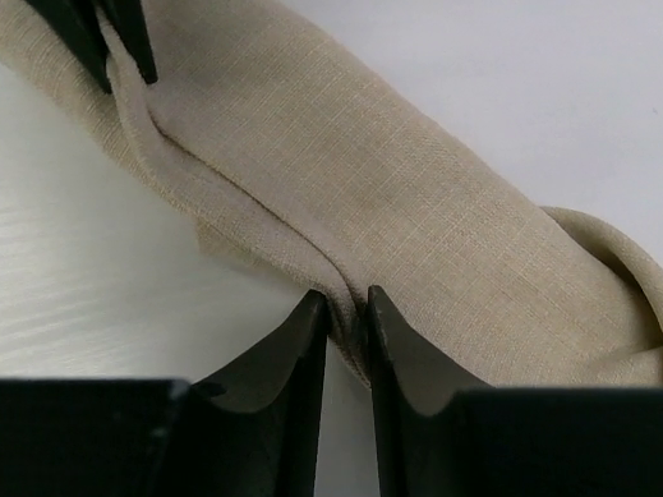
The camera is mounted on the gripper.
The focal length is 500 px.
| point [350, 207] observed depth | 16.3 cm |
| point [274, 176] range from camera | 15.9 cm |
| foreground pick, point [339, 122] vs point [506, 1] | Point [339, 122] |
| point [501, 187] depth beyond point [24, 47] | 2.7 cm |
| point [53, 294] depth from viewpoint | 14.4 cm |
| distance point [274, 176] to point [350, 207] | 2.6 cm |
